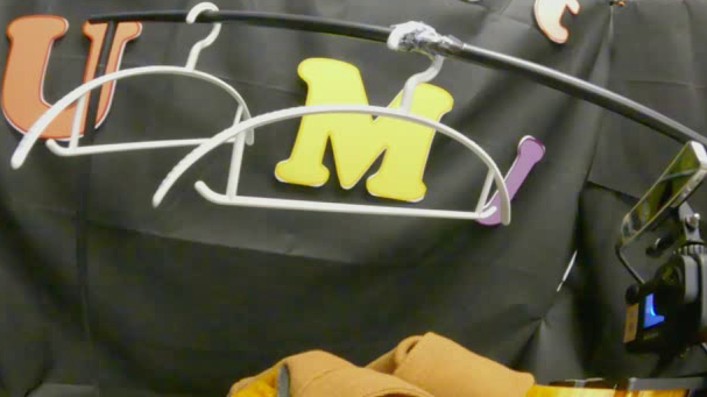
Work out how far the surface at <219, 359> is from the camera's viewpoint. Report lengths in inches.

around 31.1 in

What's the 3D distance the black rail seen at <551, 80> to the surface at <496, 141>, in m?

around 0.600 m

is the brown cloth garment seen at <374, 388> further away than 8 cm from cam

yes

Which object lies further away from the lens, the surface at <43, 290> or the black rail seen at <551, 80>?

the surface at <43, 290>

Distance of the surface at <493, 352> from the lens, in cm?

around 98.7 cm

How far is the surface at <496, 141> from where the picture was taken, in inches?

around 32.5 in

